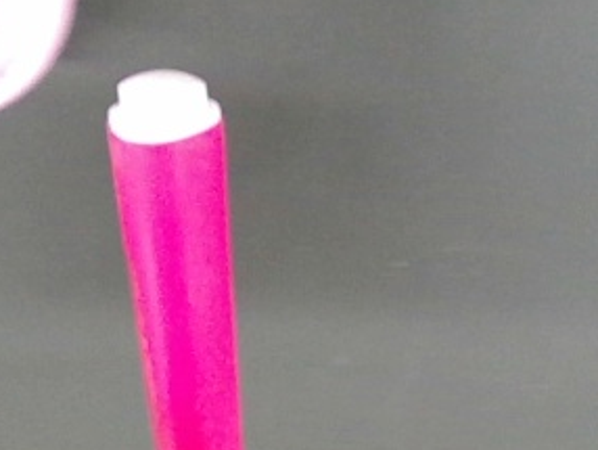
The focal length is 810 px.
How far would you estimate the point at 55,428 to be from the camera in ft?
1.467

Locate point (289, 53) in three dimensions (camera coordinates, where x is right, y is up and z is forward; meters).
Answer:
(-0.004, 0.070, 0.340)

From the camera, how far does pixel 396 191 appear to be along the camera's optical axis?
388mm

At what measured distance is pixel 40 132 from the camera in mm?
343

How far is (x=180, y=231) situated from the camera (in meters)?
0.103

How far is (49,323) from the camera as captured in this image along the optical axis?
0.403 meters

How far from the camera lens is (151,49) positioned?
0.330 m

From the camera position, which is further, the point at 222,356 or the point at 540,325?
the point at 540,325

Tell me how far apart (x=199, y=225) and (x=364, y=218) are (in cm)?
29.4

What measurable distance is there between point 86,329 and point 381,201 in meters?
0.162

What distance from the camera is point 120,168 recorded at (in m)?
0.102

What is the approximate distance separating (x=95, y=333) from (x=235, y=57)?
0.165 meters

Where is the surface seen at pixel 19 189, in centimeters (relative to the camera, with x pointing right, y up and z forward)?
(-12.4, 1.6, 35.7)

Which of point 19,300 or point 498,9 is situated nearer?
point 498,9

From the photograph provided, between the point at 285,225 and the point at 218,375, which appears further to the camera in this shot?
the point at 285,225

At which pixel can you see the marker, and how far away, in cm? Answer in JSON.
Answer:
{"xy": [176, 358], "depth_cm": 11.4}

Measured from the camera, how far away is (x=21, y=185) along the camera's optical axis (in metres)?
0.356

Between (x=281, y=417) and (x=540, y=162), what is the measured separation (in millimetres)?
205
